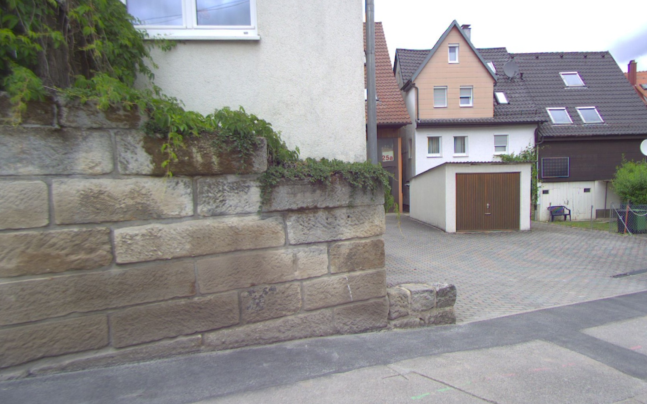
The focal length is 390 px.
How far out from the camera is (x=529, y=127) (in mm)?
22009

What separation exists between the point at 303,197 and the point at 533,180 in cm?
2205

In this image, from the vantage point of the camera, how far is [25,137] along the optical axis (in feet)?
8.86

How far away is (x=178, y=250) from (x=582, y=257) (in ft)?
33.8

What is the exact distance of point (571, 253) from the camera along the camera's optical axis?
10197 millimetres

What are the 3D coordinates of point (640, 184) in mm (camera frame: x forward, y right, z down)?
(16014, 13077, -700)

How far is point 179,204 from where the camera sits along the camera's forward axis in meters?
3.19

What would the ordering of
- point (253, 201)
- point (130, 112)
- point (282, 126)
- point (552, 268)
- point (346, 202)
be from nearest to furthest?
point (130, 112)
point (253, 201)
point (346, 202)
point (282, 126)
point (552, 268)

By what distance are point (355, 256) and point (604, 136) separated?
2382 cm

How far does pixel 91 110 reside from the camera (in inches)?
111

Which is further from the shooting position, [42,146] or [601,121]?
[601,121]

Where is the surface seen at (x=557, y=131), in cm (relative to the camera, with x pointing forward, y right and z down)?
(2187, 1311, -379)

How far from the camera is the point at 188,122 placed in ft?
10.8

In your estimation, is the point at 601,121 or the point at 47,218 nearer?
the point at 47,218

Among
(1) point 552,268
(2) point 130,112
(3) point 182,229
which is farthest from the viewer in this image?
(1) point 552,268

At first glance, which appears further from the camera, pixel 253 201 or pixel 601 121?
pixel 601 121

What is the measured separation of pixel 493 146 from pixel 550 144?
10.6 feet

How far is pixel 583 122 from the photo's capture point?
22147mm

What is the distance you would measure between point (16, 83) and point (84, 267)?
1255 mm

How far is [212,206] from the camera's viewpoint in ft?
10.9

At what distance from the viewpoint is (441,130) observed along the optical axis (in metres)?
21.9

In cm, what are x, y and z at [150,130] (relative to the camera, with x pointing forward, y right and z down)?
(313, -136, -54)

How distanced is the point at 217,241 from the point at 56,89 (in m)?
1.71
